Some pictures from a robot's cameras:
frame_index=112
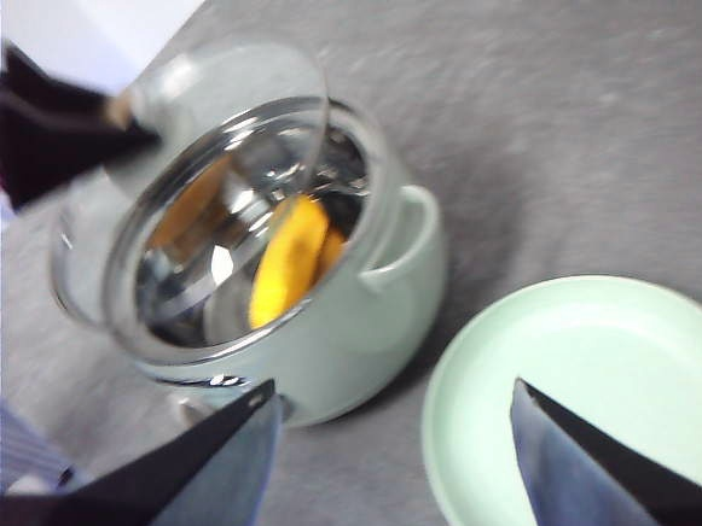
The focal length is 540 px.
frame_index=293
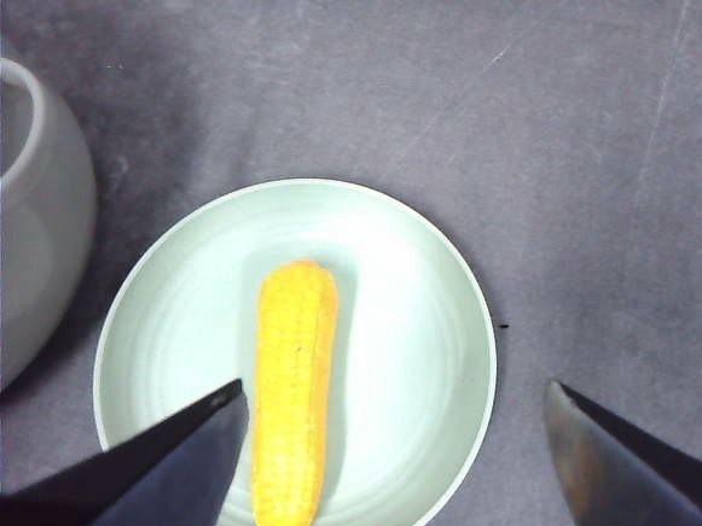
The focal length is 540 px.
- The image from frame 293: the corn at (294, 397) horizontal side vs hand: left
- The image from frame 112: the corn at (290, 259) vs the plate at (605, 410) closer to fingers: the plate
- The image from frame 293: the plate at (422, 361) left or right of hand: right
